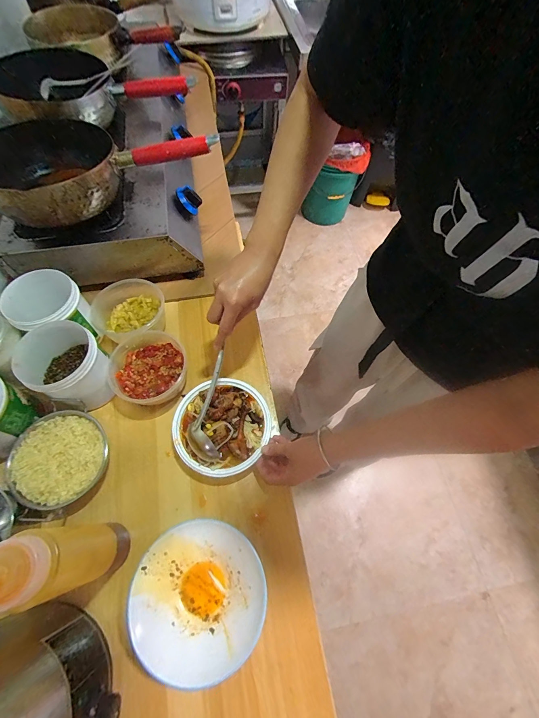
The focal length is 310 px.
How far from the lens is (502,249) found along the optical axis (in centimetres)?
23.0

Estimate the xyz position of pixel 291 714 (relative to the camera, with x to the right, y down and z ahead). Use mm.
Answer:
(27, 449, 395)

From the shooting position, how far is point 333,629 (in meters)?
1.00

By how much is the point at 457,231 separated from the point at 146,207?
1.796 ft

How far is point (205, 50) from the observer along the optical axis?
3.702 ft

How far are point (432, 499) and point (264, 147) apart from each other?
80.91 inches

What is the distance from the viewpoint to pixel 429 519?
3.836ft

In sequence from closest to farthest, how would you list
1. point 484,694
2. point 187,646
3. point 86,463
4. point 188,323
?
point 187,646
point 86,463
point 188,323
point 484,694

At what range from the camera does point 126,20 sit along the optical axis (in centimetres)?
87.2

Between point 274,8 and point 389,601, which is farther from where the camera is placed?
point 274,8

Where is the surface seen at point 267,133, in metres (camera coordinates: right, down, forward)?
(-0.011, -1.324, 1.835)

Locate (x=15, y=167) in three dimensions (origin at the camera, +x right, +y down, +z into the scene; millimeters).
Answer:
(-444, -336, 548)

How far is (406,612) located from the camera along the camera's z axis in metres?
1.04

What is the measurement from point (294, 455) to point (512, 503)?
1.23 metres

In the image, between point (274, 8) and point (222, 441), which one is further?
point (274, 8)

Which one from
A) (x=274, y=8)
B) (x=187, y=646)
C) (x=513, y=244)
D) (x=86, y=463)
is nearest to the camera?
(x=513, y=244)

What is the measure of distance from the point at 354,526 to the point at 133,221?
1.18 metres

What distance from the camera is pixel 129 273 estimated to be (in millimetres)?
654

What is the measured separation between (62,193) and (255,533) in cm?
58.4

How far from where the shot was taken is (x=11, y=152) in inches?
20.97

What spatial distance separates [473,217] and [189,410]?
44.8cm

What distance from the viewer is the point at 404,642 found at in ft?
3.30
